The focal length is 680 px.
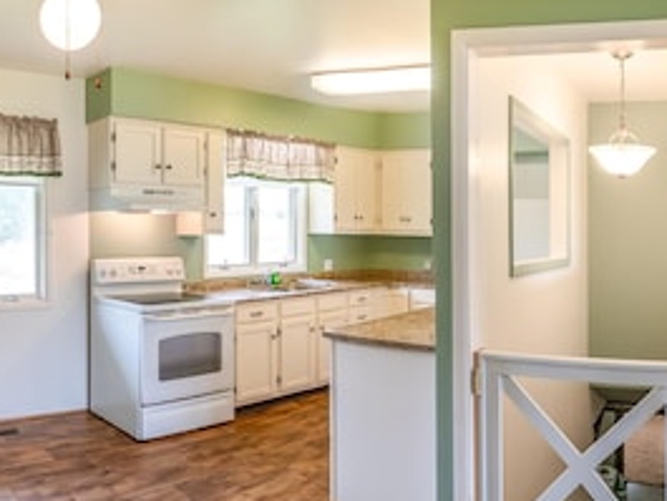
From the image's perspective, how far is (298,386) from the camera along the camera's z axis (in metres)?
5.31

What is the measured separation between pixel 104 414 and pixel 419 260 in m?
3.12

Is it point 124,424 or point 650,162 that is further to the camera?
point 650,162

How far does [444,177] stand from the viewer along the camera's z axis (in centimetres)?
253

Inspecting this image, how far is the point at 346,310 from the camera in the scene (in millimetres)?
5706

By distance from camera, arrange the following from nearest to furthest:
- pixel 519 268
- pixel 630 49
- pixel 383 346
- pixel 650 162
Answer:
pixel 630 49 < pixel 383 346 < pixel 519 268 < pixel 650 162

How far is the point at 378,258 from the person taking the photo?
664 centimetres

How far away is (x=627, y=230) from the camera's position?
551 centimetres

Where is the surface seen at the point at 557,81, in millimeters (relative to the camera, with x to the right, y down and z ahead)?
(1448, -1089, 4345)

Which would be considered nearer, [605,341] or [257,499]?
[257,499]

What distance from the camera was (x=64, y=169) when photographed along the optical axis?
4786 millimetres

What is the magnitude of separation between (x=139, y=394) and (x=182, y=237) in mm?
1387

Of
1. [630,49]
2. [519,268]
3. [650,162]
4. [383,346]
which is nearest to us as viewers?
[630,49]

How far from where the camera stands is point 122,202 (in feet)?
15.3

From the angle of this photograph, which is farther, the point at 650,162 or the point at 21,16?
the point at 650,162

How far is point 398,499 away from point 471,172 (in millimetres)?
1413

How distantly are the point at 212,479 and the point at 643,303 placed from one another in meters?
3.71

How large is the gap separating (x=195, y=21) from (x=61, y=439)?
8.76 feet

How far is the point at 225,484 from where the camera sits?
141 inches

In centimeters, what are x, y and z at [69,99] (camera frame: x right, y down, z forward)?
(-186, -107, 483)

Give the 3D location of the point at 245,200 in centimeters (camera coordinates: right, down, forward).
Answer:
(-75, -44, 586)

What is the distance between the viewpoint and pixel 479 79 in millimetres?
2864

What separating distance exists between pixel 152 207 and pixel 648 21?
3.42 meters
